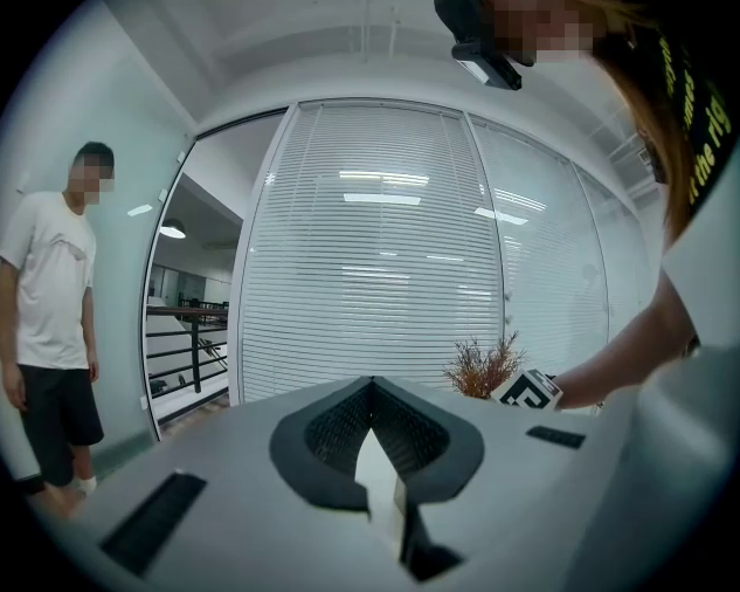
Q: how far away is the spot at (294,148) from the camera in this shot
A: around 732 mm
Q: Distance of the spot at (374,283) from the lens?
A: around 658 mm
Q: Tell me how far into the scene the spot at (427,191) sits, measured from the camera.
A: around 700 mm
